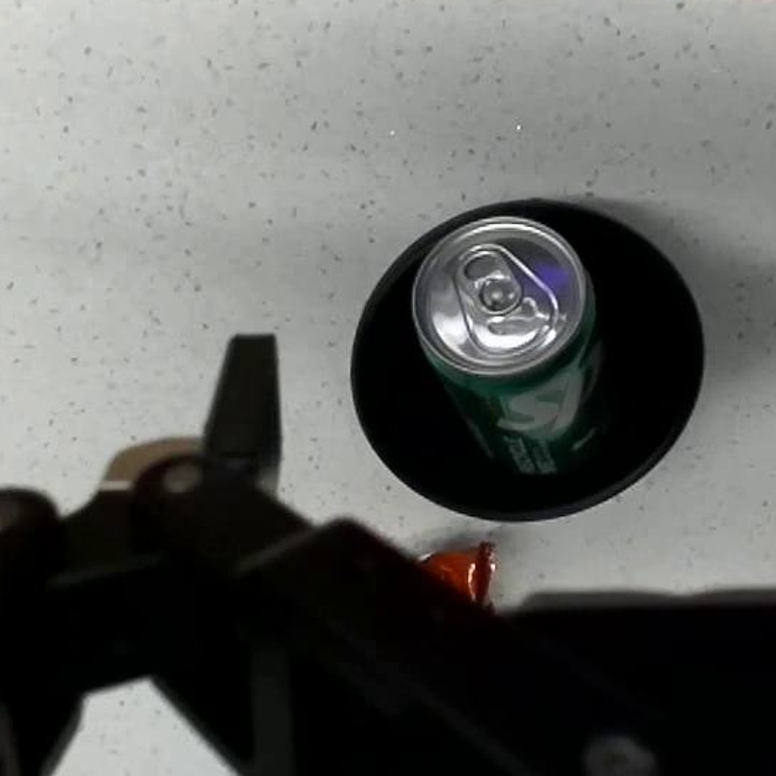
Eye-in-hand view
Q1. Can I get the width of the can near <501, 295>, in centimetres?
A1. 5.0

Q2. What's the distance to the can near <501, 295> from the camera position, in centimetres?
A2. 31.9

